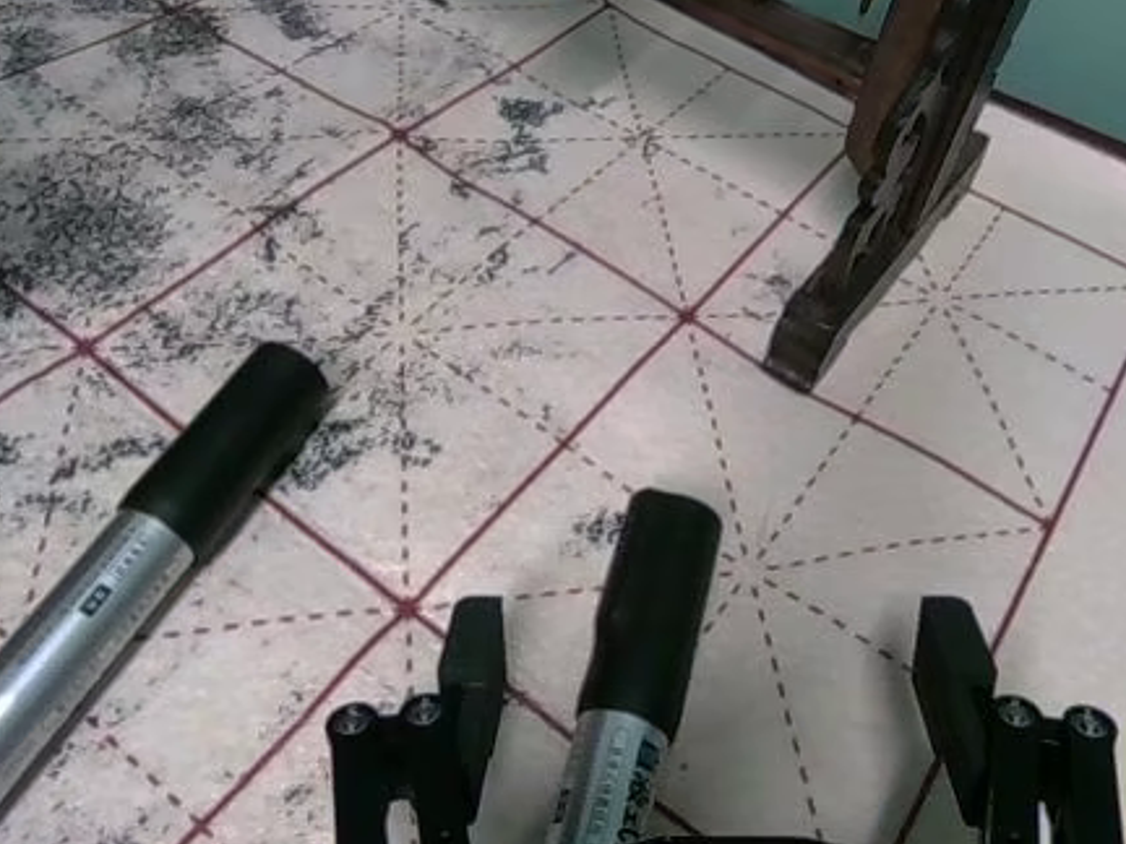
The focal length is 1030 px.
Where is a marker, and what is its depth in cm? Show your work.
Pixel: (191, 498)
Edge pixels: (35, 611), (109, 674)
Size in pixels = √((109 - 35)² + (674 - 611)²) = 97 px
Real size ≈ 1.7 cm
Depth = focal length · real size / size in pixels = 1030 · 1.7 / 97 = 18.1 cm
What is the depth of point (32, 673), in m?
0.171
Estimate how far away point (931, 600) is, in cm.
16.0
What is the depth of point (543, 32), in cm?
33.6
